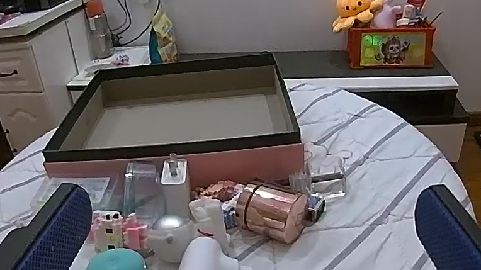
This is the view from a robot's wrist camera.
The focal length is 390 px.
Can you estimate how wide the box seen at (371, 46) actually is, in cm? 14.4
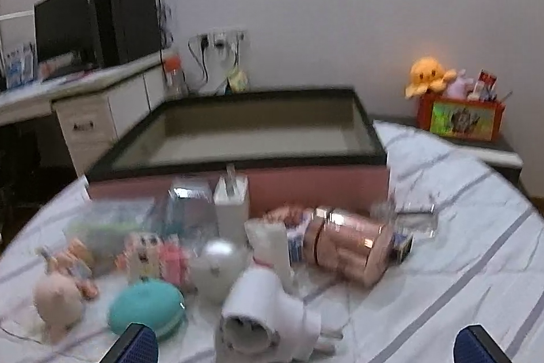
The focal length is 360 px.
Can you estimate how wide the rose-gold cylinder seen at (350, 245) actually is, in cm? 4.1
